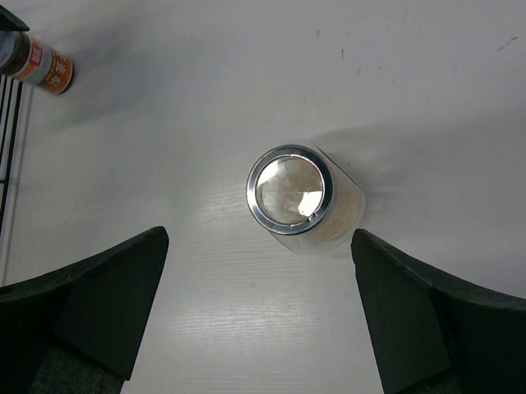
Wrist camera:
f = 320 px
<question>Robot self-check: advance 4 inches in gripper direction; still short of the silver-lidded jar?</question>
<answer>no</answer>
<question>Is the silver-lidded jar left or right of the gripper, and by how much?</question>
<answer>For the silver-lidded jar: 1.1 inches to the right.</answer>
